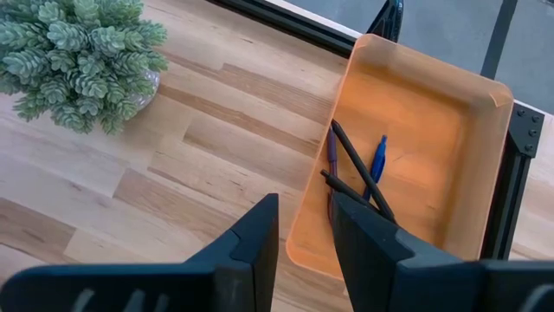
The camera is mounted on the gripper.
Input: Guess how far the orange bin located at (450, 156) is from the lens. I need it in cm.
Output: 36.1 cm
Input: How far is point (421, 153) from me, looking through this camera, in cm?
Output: 35.9 cm
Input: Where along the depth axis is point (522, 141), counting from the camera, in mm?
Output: 347 mm
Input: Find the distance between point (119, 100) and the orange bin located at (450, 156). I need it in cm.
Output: 38.5 cm
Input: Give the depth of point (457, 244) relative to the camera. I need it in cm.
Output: 31.9 cm
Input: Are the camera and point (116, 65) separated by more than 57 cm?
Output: No
